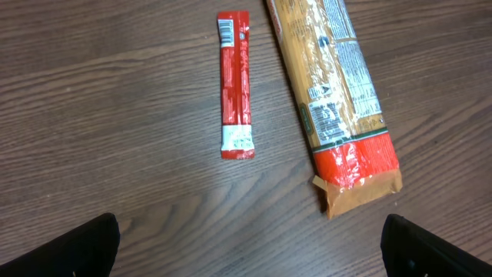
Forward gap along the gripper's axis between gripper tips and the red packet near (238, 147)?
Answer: 15.0 cm
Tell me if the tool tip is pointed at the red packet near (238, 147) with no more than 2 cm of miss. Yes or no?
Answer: no
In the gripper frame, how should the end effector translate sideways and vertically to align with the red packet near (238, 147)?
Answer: left 0.8 cm, then down 4.5 cm
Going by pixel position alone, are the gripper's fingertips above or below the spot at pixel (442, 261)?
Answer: above
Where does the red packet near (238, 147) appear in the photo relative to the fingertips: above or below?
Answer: above
